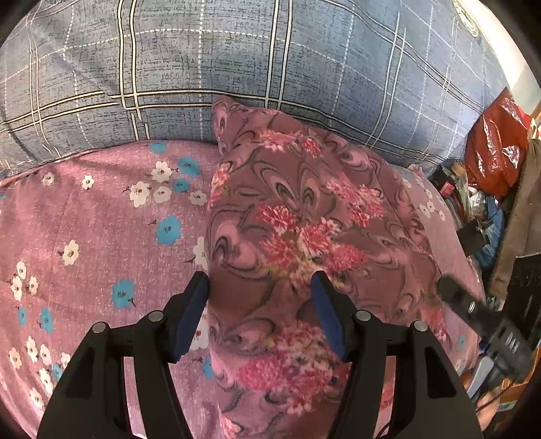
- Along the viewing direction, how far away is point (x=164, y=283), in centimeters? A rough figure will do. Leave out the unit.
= 14
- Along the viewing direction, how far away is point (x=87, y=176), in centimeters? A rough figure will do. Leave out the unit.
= 16
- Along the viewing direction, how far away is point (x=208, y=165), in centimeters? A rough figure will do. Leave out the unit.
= 20
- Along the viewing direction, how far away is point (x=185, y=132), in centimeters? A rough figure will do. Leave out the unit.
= 21
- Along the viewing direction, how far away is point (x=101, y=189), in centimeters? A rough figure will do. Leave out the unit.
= 16
